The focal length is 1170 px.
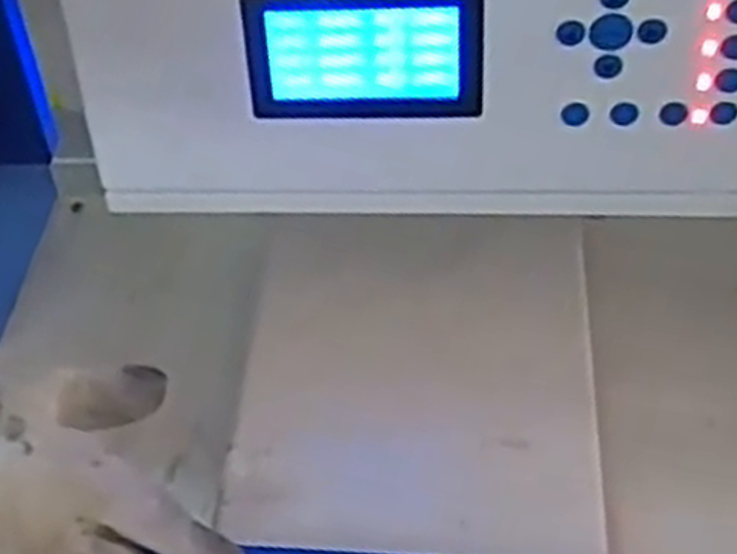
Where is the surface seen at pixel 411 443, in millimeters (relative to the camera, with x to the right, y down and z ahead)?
(16, 65, 466)

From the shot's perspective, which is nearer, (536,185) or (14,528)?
(14,528)

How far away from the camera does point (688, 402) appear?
506mm

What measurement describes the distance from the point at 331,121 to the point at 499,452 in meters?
0.144

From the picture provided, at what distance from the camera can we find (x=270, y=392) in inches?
18.97

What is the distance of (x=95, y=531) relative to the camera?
38.7 cm

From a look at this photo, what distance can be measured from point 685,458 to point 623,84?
157mm

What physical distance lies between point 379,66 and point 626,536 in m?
0.201

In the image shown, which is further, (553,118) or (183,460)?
(183,460)

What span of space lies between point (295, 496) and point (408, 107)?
15.5cm

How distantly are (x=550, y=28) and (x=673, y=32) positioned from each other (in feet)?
0.140

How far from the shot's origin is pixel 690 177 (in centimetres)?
46.1

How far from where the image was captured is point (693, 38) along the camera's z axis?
419 mm

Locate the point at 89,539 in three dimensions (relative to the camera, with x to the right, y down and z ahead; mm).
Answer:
(-92, 87, 384)

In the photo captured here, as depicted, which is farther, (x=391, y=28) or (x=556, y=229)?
(x=556, y=229)

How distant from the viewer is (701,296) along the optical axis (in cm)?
54.5

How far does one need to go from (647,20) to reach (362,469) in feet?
0.645

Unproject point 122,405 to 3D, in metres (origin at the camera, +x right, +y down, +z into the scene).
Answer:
(-0.088, 0.046, 0.418)

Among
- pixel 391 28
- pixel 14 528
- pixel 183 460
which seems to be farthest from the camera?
pixel 183 460

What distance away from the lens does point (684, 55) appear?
42.4 cm

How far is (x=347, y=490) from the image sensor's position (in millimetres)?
451

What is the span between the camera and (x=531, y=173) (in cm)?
46.1

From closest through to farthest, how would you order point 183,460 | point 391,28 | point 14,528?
point 14,528 → point 391,28 → point 183,460
